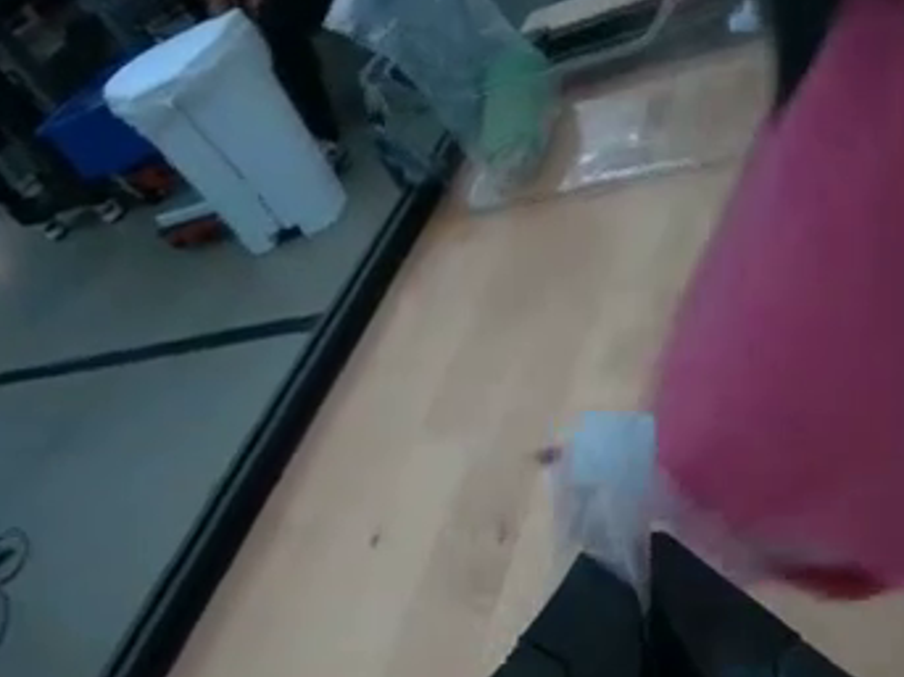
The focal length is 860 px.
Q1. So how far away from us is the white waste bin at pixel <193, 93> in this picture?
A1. Somewhere near 224.9 cm.

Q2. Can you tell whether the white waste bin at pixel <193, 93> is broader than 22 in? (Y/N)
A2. N

